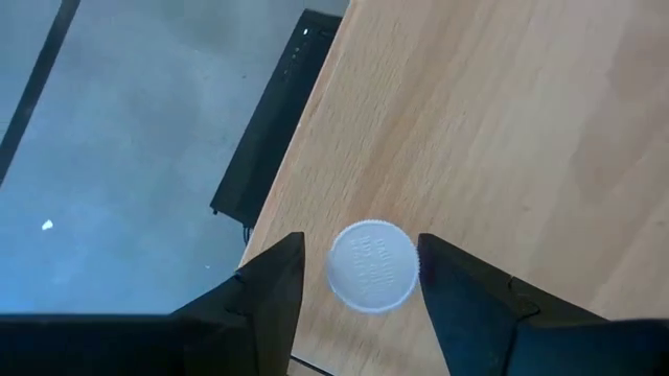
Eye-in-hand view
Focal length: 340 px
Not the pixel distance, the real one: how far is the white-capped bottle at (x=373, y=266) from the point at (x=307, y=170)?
Around 8.2cm.
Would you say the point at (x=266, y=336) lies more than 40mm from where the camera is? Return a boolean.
True
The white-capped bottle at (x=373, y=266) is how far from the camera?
Around 8.5cm.
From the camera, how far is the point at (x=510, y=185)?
Around 14.7cm.
